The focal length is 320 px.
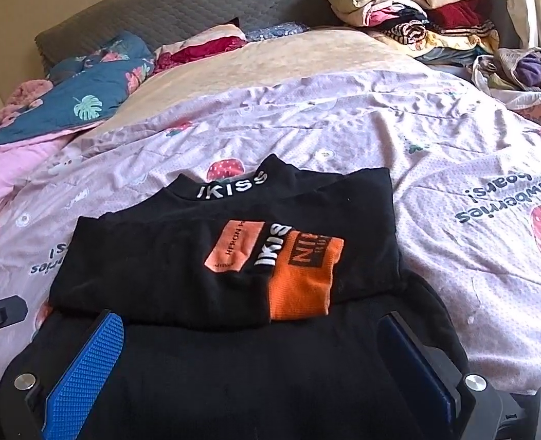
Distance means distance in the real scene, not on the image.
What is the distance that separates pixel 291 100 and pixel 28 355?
0.639 metres

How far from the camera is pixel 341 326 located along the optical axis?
0.229 metres

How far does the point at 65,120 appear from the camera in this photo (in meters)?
0.857

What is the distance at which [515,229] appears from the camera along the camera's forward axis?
0.853ft

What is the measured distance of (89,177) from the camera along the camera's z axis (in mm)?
550

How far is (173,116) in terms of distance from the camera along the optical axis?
645mm

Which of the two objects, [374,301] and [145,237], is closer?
[374,301]

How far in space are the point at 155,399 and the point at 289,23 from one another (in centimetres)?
198.3

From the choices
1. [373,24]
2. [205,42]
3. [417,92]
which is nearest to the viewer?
[417,92]

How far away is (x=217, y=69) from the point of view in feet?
3.825

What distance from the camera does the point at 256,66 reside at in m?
1.048

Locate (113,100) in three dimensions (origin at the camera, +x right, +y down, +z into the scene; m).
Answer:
(-0.593, -0.465, 1.040)

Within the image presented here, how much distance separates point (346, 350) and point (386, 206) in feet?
0.508

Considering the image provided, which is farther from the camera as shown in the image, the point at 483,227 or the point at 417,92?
the point at 417,92

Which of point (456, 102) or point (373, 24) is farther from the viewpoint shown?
point (373, 24)

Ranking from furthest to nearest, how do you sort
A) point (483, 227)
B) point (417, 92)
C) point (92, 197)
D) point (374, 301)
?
point (417, 92) → point (92, 197) → point (483, 227) → point (374, 301)

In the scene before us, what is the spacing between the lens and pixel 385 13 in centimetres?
125.1

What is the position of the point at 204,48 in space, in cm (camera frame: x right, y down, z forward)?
(-34.5, -93.7, 150.9)

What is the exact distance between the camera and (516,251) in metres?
0.238

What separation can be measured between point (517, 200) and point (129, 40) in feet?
6.242

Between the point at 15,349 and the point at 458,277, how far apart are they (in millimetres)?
474

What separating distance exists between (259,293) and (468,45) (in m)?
1.732

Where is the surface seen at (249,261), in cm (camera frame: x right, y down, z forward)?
(-2.0, 3.8, 29.0)
